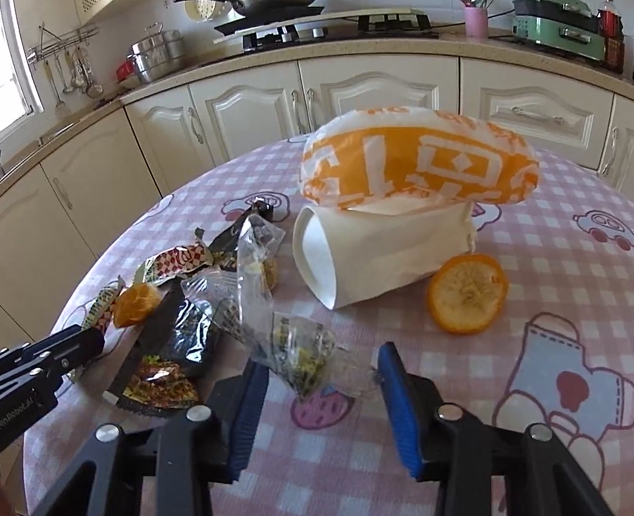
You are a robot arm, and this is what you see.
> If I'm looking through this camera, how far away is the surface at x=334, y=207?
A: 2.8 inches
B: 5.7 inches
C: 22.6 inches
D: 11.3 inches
B
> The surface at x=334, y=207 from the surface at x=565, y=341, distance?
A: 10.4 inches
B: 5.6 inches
B
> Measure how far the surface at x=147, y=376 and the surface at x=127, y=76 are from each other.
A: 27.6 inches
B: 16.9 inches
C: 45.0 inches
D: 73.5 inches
D
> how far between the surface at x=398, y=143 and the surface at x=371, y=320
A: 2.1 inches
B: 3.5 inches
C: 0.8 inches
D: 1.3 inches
B
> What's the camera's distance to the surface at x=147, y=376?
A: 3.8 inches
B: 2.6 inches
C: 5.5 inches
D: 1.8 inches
C
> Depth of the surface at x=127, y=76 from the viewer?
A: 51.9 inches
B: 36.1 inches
A
